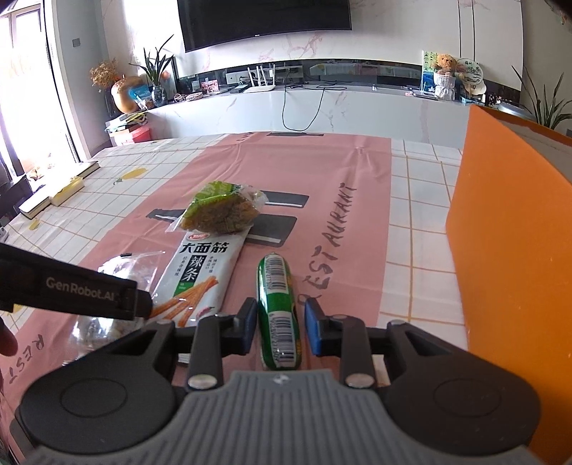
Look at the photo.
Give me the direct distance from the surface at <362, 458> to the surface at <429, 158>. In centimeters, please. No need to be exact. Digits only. 39
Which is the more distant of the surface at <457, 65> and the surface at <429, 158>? surface at <457, 65>
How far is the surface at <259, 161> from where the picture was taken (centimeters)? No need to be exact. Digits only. 36
